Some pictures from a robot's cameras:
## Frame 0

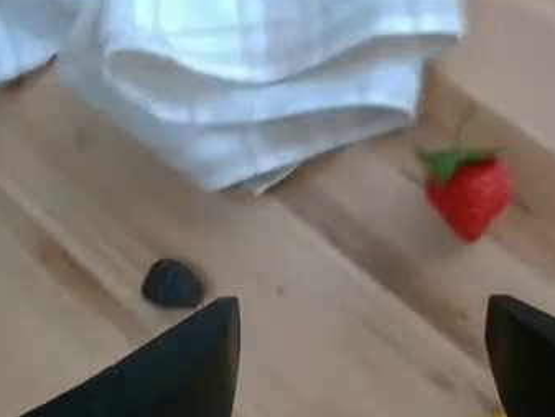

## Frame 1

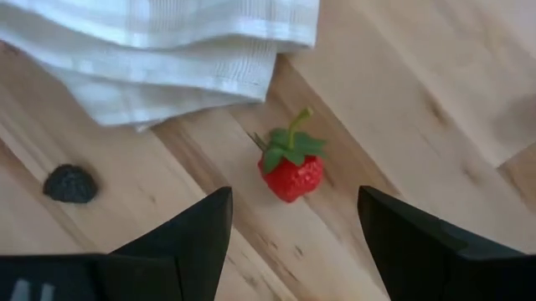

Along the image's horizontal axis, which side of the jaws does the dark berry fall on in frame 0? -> left
